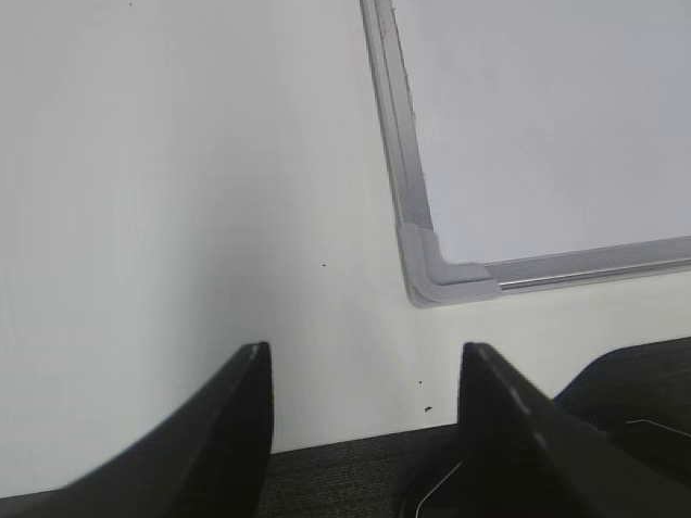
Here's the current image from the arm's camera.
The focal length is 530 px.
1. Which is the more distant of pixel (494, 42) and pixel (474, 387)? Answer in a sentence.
It's pixel (494, 42).
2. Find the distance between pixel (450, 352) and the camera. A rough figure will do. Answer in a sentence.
That's 30 cm.
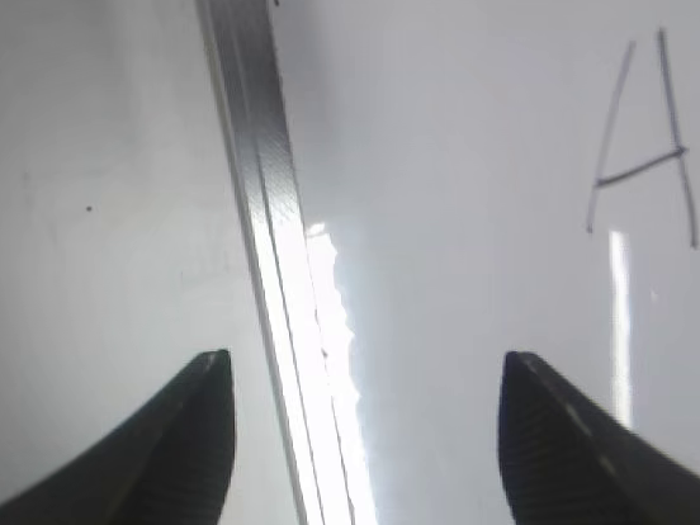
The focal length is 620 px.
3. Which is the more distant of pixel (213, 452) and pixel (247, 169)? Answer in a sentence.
It's pixel (247, 169).
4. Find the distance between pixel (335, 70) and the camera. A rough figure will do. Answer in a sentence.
That's 20 cm.
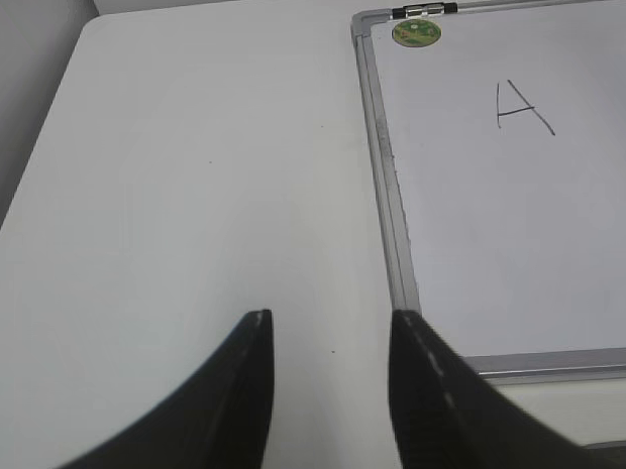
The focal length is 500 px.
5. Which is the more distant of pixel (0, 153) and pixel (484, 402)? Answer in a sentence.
It's pixel (0, 153).
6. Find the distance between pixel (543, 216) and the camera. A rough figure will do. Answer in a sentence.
That's 41 cm.
